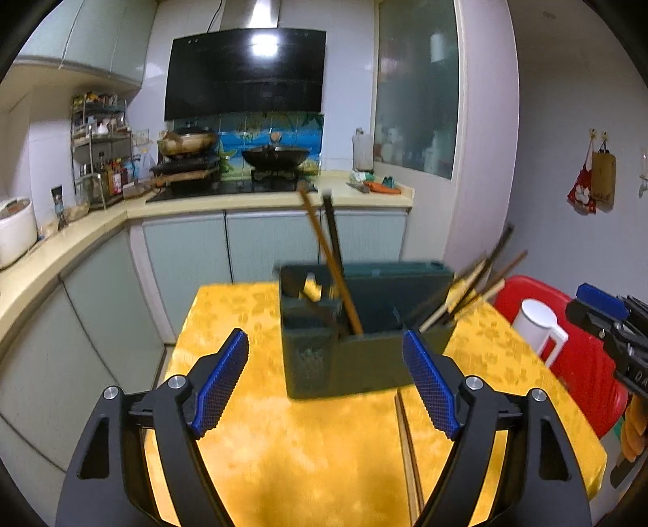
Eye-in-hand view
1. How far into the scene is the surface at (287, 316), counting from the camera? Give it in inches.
approximately 9.1 in
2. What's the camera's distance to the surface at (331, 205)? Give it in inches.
approximately 7.1 in
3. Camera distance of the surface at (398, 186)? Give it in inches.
approximately 42.2 in
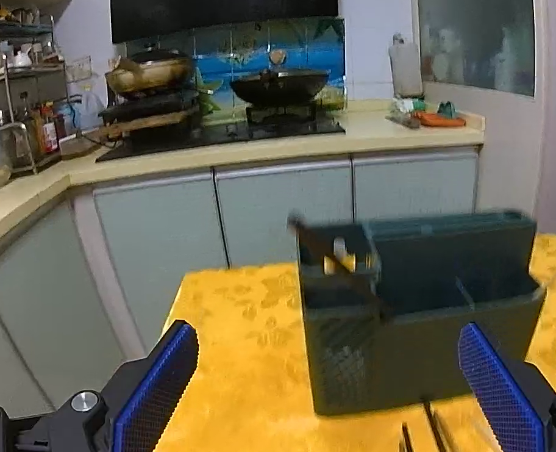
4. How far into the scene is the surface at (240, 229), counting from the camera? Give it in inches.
approximately 41.0 in
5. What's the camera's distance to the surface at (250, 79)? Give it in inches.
approximately 40.9 in
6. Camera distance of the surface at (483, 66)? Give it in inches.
approximately 35.3 in
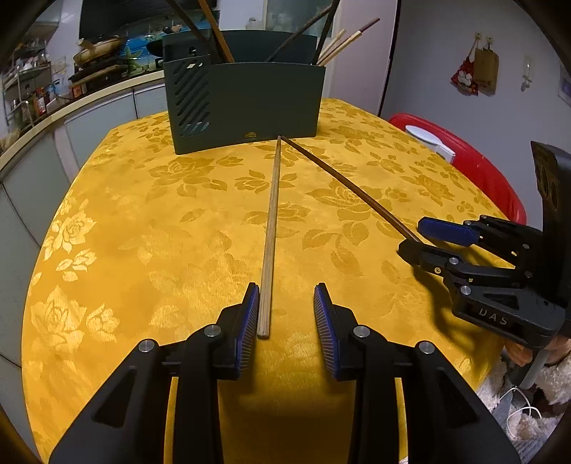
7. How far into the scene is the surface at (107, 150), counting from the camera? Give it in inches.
approximately 11.0 in
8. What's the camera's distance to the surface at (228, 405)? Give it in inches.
approximately 3.3 in
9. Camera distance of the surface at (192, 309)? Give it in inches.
approximately 4.7 in
